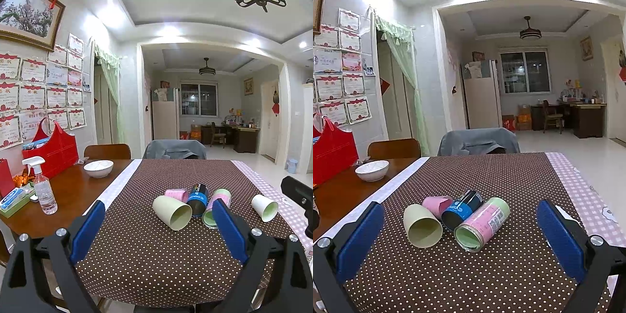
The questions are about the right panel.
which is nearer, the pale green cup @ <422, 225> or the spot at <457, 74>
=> Going with the pale green cup @ <422, 225>.
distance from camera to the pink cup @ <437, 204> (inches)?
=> About 18.2 in from the camera.
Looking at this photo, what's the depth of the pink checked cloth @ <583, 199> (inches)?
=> I'd estimate 18.8 in.
